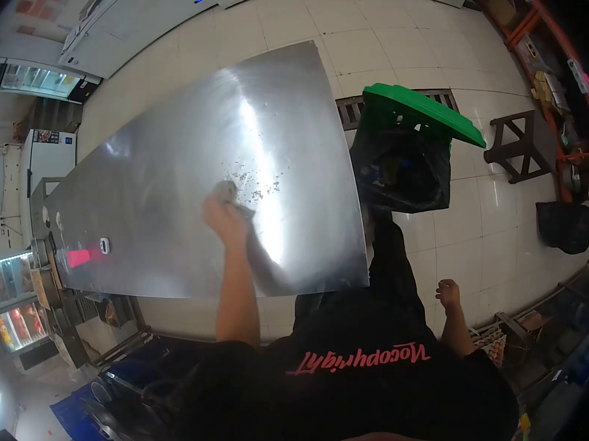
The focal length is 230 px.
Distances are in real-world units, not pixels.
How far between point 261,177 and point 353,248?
27.4 cm

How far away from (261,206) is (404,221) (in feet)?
3.756

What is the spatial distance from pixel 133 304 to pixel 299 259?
2105 mm

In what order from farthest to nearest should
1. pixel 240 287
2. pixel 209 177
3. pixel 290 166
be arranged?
1. pixel 209 177
2. pixel 290 166
3. pixel 240 287

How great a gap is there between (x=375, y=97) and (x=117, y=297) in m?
2.526

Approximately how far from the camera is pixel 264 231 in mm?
552

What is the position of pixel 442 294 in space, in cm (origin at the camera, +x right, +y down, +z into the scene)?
(46.5, 22.4, 57.0)

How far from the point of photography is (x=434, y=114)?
1.436 ft

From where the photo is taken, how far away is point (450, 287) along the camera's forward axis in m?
0.561

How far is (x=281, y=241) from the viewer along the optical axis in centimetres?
54.8

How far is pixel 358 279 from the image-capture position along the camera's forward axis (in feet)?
1.686

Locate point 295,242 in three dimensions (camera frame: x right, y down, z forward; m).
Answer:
(0.003, 0.052, 0.539)

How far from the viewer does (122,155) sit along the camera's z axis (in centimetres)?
62.4

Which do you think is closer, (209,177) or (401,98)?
(401,98)

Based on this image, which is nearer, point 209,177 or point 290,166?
point 290,166

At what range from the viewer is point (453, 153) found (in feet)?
3.969

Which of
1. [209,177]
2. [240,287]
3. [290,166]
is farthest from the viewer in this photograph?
[209,177]

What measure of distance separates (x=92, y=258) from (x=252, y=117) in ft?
3.216

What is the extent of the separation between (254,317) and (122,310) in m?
2.046

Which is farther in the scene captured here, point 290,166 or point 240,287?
point 290,166

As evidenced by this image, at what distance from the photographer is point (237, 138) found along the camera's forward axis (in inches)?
21.81

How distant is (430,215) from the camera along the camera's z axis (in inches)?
48.89

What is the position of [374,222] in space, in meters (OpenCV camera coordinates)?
(0.449, 0.009, 1.221)
